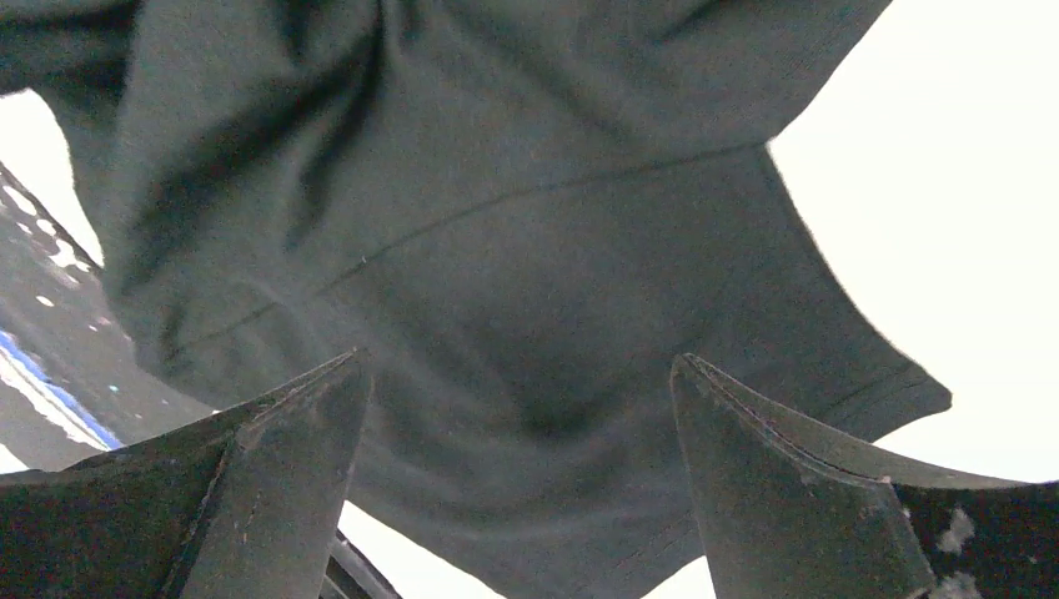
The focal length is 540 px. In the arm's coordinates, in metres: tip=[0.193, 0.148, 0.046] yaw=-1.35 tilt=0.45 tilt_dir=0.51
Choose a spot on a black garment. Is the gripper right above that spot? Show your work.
Black garment: at (457, 186)
Where the gripper would land: (536, 312)
Gap right in the image: about -0.022 m
Gap up in the image: about 0.042 m
Image right, in the arm's axes = (cos(yaw), sin(yaw)) = (cos(-1.35), sin(-1.35)) = (0.219, -0.976)
Image up, in the arm's axes = (-sin(yaw), cos(yaw)) = (0.976, 0.219)
Move = gap right * image right + gap up * image up = -0.022 * (0.219, -0.976) + 0.042 * (0.976, 0.219) = (0.036, 0.031) m
Target = tip + move = (0.193, 0.148) + (0.036, 0.031) = (0.229, 0.179) m
Length of the move = sqrt(0.036^2 + 0.031^2) = 0.048 m
Lined up (within 0.02 m)? 0.048 >= 0.02, so no
